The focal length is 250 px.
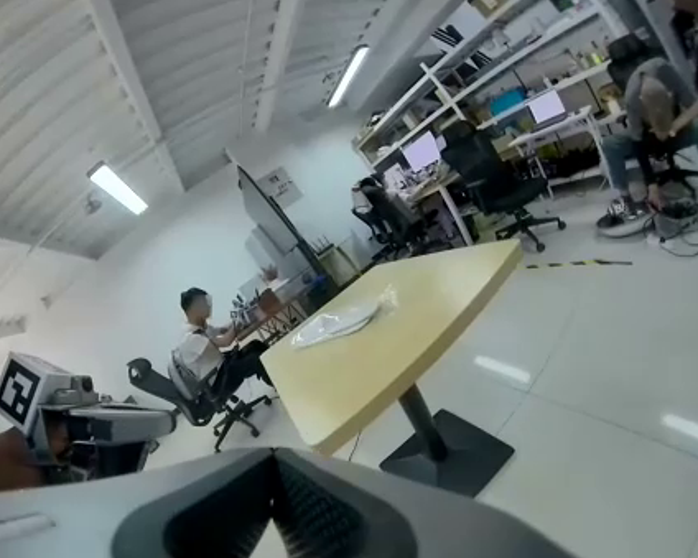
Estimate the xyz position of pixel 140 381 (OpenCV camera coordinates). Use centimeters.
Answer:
(-151.3, 72.1, 130.7)

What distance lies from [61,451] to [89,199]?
2.784 m

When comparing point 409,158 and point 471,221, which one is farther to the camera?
point 409,158

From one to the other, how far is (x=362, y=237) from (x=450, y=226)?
1419 millimetres

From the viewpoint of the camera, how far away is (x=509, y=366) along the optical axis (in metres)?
1.155

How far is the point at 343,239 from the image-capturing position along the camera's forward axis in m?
4.030

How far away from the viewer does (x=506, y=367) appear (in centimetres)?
115.5

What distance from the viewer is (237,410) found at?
1.837 m

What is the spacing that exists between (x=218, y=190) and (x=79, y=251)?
7.346 ft

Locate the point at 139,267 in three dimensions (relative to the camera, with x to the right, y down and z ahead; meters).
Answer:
(-2.965, -0.295, 2.801)

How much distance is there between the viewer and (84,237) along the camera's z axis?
7.111 ft

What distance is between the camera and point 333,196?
406.1 centimetres

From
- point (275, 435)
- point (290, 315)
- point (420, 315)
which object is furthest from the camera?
point (290, 315)

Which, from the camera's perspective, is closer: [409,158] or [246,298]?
[246,298]

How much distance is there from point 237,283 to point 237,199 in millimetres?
1323

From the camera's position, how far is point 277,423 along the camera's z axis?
64.69 inches

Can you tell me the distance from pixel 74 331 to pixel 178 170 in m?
2.921

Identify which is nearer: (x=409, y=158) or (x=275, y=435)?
(x=275, y=435)

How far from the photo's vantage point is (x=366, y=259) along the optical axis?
13.710 ft

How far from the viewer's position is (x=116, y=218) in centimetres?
249.6

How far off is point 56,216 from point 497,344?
13.103ft

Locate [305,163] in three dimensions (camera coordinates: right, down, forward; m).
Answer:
(-0.630, -1.879, 3.940)

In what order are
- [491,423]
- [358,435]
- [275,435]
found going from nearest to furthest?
[491,423] < [358,435] < [275,435]
